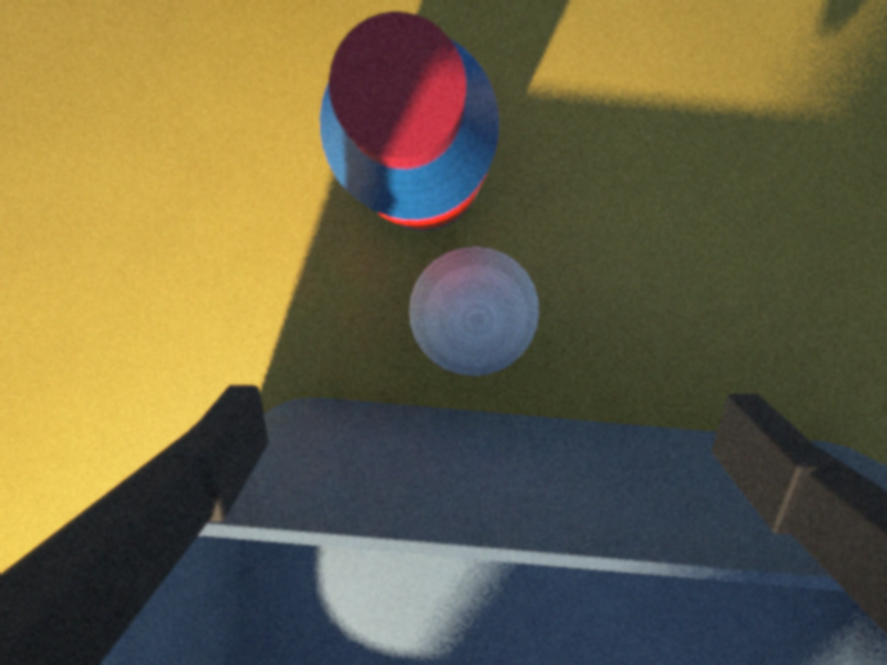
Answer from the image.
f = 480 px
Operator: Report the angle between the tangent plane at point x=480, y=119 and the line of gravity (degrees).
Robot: 31
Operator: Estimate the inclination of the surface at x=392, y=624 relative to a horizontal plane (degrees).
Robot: 0
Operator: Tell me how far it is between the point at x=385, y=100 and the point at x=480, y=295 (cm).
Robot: 8
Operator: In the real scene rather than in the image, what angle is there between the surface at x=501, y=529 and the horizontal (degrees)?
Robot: 90
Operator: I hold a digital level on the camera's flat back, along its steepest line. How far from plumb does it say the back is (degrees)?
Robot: 81
